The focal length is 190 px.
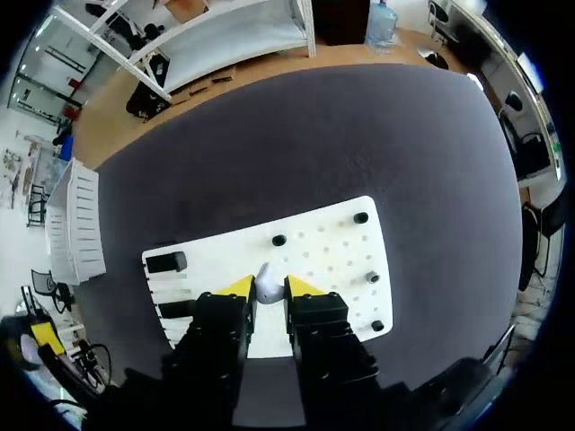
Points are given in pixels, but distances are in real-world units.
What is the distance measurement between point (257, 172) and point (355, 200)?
0.106m

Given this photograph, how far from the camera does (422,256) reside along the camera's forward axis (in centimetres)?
16.1

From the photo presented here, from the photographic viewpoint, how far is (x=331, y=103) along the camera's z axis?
0.192 m

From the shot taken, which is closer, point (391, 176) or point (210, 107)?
point (391, 176)

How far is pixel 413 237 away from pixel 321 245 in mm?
106

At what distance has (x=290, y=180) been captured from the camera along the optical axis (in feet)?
0.637

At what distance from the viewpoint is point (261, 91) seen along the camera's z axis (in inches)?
8.28

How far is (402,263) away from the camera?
165 millimetres

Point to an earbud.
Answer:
[265, 281]

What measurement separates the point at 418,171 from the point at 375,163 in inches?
2.21

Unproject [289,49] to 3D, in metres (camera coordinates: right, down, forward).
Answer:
(0.101, -1.195, 1.043)

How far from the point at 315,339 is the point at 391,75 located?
306 mm

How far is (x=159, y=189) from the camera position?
8.91 inches

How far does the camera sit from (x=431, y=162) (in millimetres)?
166

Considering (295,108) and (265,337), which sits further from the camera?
(295,108)

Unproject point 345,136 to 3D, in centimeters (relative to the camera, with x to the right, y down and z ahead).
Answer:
(7.5, -7.9, 18.7)

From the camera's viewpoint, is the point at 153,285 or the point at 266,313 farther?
the point at 153,285

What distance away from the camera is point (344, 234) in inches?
6.88
